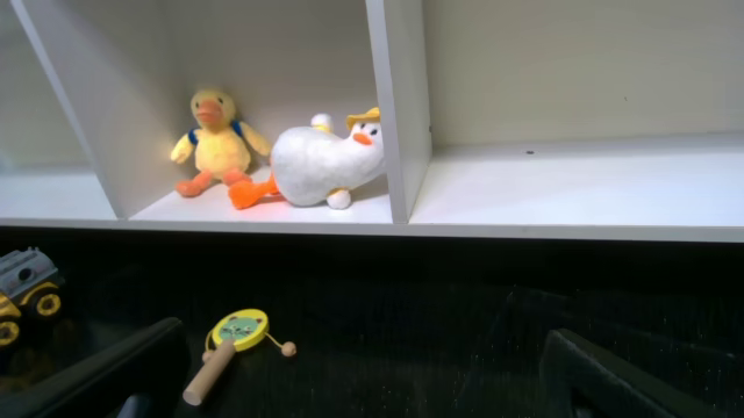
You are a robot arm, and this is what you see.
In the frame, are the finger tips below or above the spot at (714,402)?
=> above
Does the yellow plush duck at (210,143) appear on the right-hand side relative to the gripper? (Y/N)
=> N
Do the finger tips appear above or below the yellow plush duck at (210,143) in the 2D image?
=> below
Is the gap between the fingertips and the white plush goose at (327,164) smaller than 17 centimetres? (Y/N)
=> N
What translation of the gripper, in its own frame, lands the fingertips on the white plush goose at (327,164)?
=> left 4.4 centimetres / down 5.2 centimetres / forward 25.2 centimetres
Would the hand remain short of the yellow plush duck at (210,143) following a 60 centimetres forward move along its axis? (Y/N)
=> N
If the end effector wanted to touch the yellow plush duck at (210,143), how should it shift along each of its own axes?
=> left 19.8 centimetres / down 6.9 centimetres / forward 36.3 centimetres
